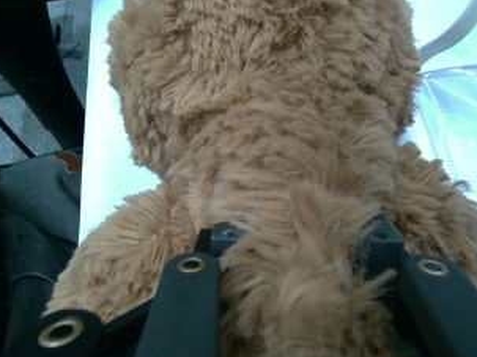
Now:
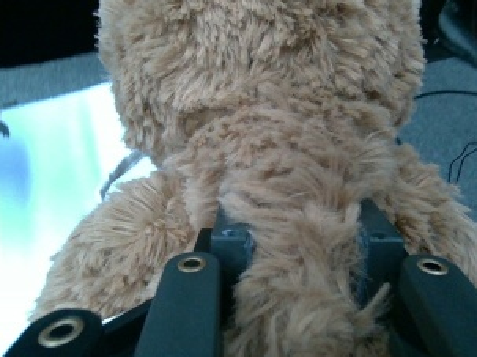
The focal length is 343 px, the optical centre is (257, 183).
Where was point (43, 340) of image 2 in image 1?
on the gripper
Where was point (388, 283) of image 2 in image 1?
on the gripper
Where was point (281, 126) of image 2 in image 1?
moved
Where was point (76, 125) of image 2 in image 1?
out of view
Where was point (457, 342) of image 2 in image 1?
on the gripper
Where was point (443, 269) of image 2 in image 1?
on the gripper
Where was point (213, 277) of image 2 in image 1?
on the gripper
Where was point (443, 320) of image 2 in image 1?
on the gripper
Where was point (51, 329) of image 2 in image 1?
on the gripper
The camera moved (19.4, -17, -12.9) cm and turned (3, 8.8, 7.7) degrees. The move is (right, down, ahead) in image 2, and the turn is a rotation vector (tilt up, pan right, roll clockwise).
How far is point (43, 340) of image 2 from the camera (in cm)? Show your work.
Match in image 1: it moves with the camera, so can't triangulate
Depth ≈ 5.4 cm
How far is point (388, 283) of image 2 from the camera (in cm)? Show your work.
Match in image 1: it moves with the camera, so can't triangulate
Depth ≈ 7.8 cm
